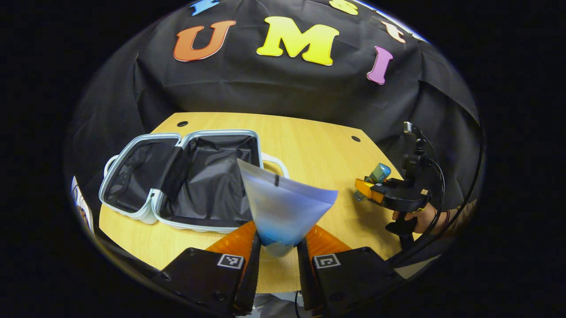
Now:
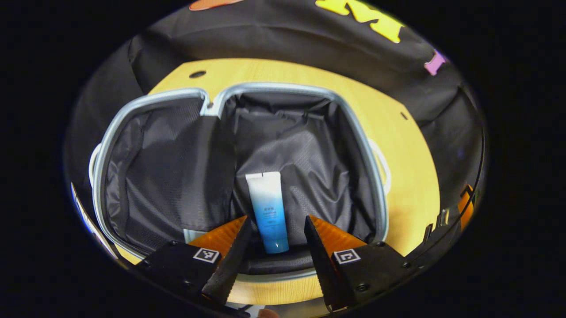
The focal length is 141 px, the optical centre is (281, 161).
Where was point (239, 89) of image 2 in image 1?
[197, 134]
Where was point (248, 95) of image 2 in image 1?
[202, 138]
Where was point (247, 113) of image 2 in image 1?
[203, 149]
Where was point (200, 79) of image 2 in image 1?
[183, 127]
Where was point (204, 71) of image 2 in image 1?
[187, 122]
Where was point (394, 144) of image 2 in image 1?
[329, 162]
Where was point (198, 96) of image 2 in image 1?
[177, 138]
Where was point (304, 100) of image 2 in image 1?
[236, 139]
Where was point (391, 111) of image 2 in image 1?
[336, 137]
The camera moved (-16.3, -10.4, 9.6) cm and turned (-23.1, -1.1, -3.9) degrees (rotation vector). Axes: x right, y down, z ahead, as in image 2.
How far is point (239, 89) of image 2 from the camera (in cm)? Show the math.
Same point in image 1: (197, 134)
Lens distortion: too large to triangulate
Depth ≈ 20.4 cm
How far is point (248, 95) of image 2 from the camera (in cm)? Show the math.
Same point in image 1: (202, 138)
Lens distortion: too large to triangulate
Depth ≈ 22.0 cm
